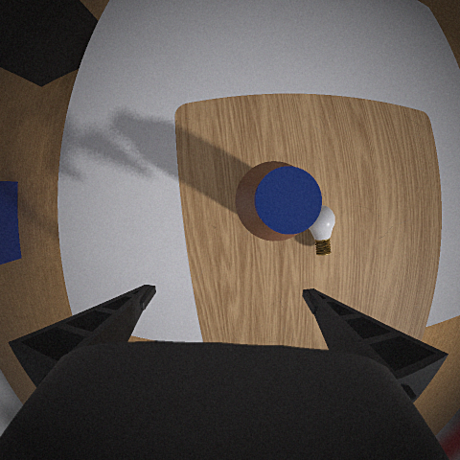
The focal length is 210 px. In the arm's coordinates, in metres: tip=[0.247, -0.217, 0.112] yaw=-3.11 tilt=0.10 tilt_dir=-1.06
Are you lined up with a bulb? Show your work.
Bulb: pixel (323, 230)
Going straight down, the gripper lands at: (236, 248)
Error right in the image: about 0.086 m
Error up in the image: about 0.025 m
Image right, in the arm's axes = (cos(yaw), sin(yaw)) = (cos(-3.11), sin(-3.11)) = (-1.000, -0.032)
Image up, in the arm's axes = (-sin(yaw), cos(yaw)) = (0.032, -1.000)
Move = error right * image right + error up * image up = 0.086 * (-1.000, -0.032) + 0.025 * (0.032, -1.000) = (-0.085, -0.028) m
Target = tip + move = (0.247, -0.217) + (-0.085, -0.028) = (0.162, -0.245) m
Distance to move = sqrt((-0.085)^2 + (-0.028)^2) = 0.089 m
Lined up (within 0.02 m)? 0.089 >= 0.02, so no
